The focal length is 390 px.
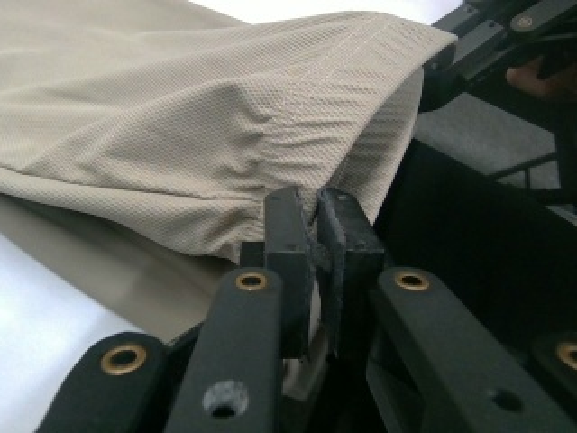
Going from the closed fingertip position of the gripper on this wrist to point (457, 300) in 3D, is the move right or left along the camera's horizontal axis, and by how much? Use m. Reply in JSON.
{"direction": "right", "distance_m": 0.025}

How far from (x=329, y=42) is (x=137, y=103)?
0.286 ft

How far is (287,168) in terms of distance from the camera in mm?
122

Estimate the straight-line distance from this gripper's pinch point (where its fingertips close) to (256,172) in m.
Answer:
0.03

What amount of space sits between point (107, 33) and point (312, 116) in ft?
0.61

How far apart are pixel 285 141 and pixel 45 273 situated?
0.10 metres

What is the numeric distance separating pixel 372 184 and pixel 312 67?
46 millimetres

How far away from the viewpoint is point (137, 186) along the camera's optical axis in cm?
14.4

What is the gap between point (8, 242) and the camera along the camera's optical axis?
149 mm

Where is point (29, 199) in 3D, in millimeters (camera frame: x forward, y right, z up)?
(151, -104, 7)

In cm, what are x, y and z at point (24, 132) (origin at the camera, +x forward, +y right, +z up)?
(16.8, -11.8, 3.8)

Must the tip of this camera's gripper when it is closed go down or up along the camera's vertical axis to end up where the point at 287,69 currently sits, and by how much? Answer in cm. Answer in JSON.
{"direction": "up", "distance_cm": 5.6}

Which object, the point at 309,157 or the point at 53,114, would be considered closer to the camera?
the point at 309,157

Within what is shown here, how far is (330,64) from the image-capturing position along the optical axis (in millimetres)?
132

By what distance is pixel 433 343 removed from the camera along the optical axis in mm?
59

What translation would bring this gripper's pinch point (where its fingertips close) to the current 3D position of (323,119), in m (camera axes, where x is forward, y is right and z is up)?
(0.008, 0.007, 0.031)

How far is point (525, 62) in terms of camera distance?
170 millimetres

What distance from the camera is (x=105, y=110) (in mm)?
170

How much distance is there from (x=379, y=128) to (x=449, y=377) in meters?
0.11

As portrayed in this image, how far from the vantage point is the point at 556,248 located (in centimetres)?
30.9

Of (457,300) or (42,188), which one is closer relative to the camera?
(457,300)

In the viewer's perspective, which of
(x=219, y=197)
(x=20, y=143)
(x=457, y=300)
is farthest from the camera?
(x=20, y=143)

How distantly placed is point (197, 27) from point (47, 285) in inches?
7.86

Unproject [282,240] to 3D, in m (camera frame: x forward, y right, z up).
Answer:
(0.084, -0.001, -0.005)

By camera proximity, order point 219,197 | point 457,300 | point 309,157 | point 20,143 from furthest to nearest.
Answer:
point 20,143, point 219,197, point 309,157, point 457,300

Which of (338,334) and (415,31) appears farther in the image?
(415,31)

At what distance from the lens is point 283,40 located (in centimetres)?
15.7
